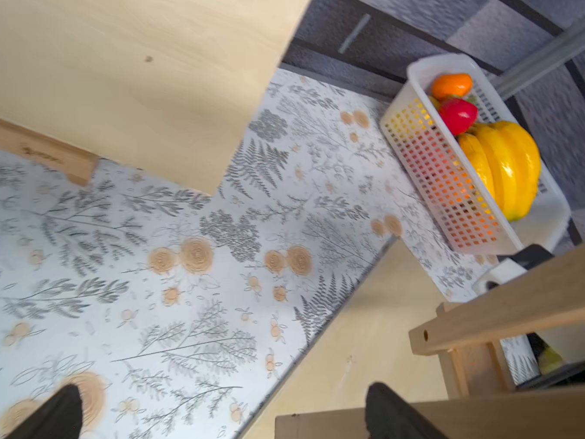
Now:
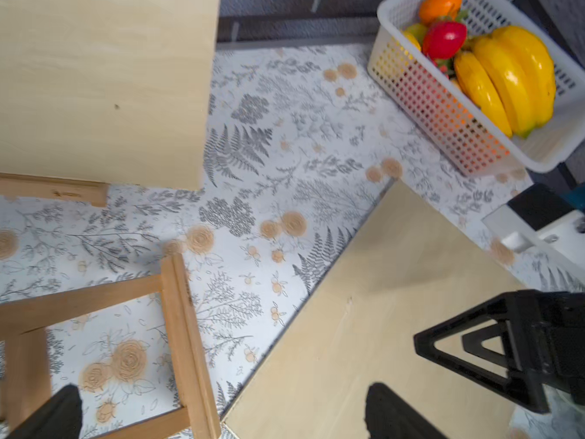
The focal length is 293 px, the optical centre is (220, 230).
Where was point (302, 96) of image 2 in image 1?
[319, 129]
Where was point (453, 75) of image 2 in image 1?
hidden
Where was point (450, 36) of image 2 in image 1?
[463, 115]
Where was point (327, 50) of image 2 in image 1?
[345, 93]
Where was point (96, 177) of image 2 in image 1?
[91, 144]
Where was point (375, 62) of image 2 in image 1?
[390, 119]
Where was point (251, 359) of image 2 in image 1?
[237, 418]
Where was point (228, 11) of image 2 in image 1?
hidden
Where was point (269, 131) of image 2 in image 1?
[285, 154]
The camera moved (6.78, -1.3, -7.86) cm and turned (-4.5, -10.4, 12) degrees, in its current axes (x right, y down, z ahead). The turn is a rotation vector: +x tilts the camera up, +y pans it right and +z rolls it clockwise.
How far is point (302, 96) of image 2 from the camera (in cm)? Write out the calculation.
Match in image 1: (319, 129)
Lens distortion: small, but non-square pixels can throw off triangulation
Depth by eye ≈ 53.4 cm
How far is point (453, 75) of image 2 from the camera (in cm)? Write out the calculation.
Match in image 1: hidden, so can't triangulate
Depth by eye ≈ 51.6 cm
